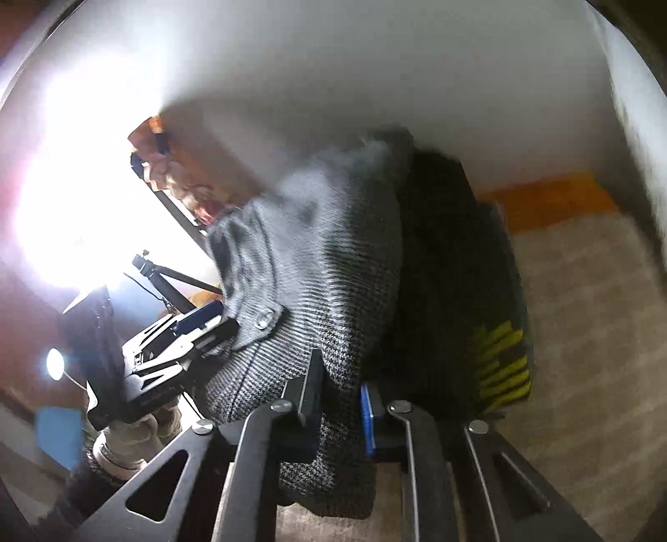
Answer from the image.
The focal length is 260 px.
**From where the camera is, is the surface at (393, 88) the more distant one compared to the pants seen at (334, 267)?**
yep

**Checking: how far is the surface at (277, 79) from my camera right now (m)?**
That's 0.187 meters.

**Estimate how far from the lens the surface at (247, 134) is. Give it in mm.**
About 245 millimeters from the camera.

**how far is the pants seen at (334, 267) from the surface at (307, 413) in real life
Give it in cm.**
About 6.5 centimeters, straight-line.

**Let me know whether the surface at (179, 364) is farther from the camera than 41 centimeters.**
nope

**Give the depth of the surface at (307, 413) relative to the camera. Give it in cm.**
About 7.5 centimeters from the camera.

